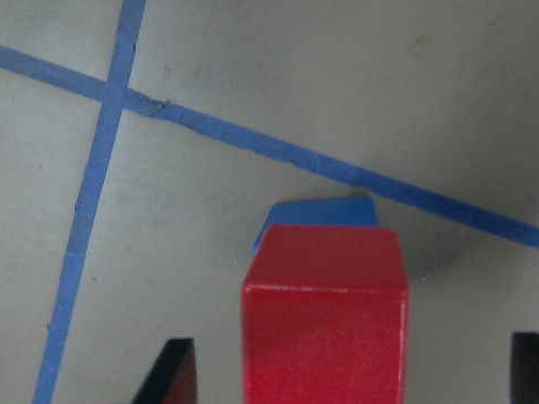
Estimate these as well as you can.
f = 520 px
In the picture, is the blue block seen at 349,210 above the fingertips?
Yes.
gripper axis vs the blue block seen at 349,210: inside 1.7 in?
Yes.
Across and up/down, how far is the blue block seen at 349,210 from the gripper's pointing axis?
0.2 in to the right, 1.1 in up.
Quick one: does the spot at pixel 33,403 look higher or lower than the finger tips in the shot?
Lower.
